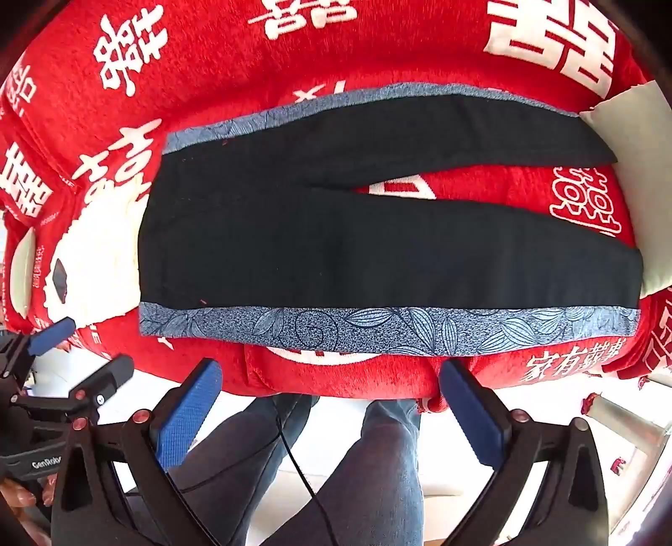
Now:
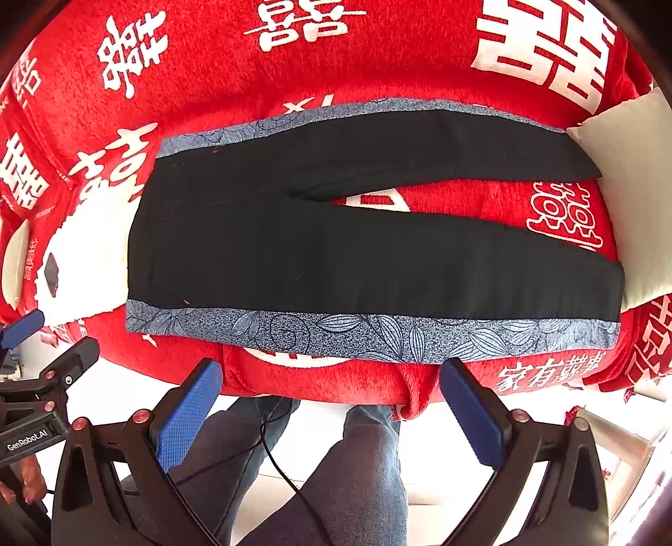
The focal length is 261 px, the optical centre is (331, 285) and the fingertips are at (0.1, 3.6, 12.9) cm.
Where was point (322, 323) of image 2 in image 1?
[351, 319]
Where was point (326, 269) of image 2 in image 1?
[351, 262]
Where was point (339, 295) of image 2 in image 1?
[365, 290]
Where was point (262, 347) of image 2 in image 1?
[287, 346]
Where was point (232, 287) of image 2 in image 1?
[251, 285]
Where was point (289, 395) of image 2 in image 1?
[314, 393]
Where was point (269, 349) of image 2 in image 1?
[294, 348]
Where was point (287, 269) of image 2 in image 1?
[309, 263]
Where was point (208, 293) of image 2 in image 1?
[226, 293]
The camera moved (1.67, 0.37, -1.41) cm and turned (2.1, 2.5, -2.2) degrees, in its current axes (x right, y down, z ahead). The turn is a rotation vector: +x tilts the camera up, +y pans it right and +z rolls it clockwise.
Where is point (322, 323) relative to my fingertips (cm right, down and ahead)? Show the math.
In image 1: (351, 319)
Lens distortion: small
Without the rotation = (351, 319) rotated by (-2.1, -2.5, 2.2) degrees = (338, 329)
Shift in x = 338 - 322 = 16 px
Pixels from centre = 338 - 331 = 7 px
Depth = (focal length · move right - pixels from centre · move ahead) / shift = (261 · 1.67 - 7 · (-1.41)) / 16 = (435.87 - (-9.87)) / 16 = 445.74 / 16 = 27.9 cm
Right of the camera = (x - centre x) · depth / focal length = (322 - 331) · 27.9 / 261 = -1.0 cm
Down from the camera = (y - centre y) · depth / focal length = (323 - 285) · 27.9 / 261 = 4.1 cm
From the fingertips = (right, down, depth) - fingertips = (-1.0, 4.1, 27.9) - (0.1, 3.6, 12.9) = (-1.1, 0.5, 15.0) cm
Between the fingers? no
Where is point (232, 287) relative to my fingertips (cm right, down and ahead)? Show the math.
In image 1: (251, 285)
Lens distortion: small
Without the rotation = (251, 285) rotated by (-2.1, -2.5, 2.2) degrees = (238, 291)
Shift in x = 238 - 232 = 6 px, too small to triangulate
Depth ≈ 30.8 cm
Right of the camera ≈ -12.3 cm
Down from the camera ≈ 0.3 cm
From the fingertips = (right, down, depth) - fingertips = (-12.3, 0.3, 30.8) - (0.1, 3.6, 12.9) = (-12.4, -3.3, 17.9) cm
Between the fingers? no
